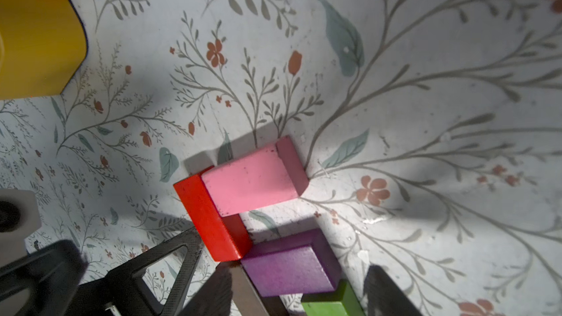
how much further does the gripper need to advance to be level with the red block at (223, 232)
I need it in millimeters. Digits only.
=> 46
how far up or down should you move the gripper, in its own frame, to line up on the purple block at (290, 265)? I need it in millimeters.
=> down 29
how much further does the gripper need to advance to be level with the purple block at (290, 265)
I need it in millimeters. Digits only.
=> 28
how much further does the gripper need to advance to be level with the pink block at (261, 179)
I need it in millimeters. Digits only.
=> 37
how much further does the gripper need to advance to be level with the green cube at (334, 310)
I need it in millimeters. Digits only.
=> 14
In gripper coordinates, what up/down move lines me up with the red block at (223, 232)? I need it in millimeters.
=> down 23
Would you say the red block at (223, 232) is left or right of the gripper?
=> left
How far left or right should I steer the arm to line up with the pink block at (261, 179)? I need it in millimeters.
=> left 22
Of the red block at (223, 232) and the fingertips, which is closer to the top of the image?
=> the red block at (223, 232)
